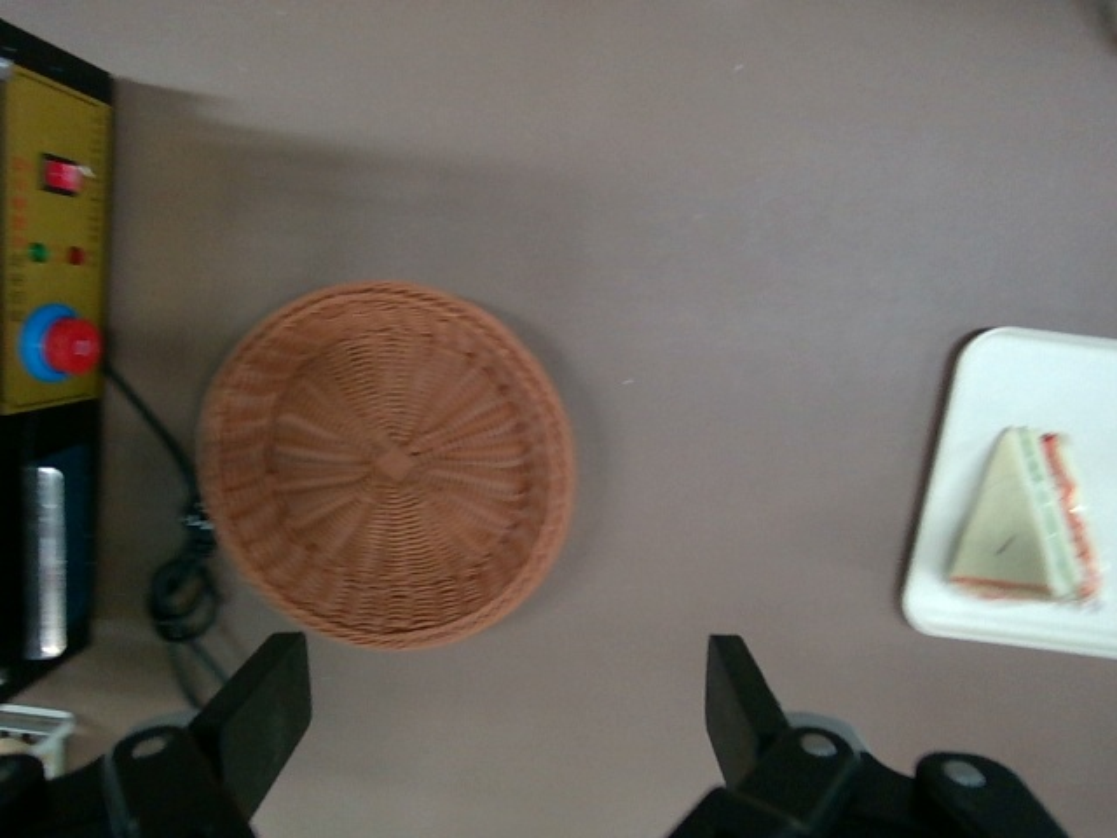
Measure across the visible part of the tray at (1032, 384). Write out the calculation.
Physical span ~ 27.1 cm
Edge pixels: (1005, 644), (1043, 332)
Span in the image = sqrt((1043 - 1005)**2 + (644 - 332)**2) = 314 px
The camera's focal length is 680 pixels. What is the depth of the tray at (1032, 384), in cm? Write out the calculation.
Distance = focal length * physical span / span in the image = 680 * 27.1 / 314 = 58.7 cm
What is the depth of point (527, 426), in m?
0.540
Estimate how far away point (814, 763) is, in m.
0.099
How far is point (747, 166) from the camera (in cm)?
52.9
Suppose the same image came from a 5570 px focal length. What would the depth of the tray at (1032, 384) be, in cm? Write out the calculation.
Distance = focal length * physical span / span in the image = 5570 * 27.1 / 314 = 480.7 cm
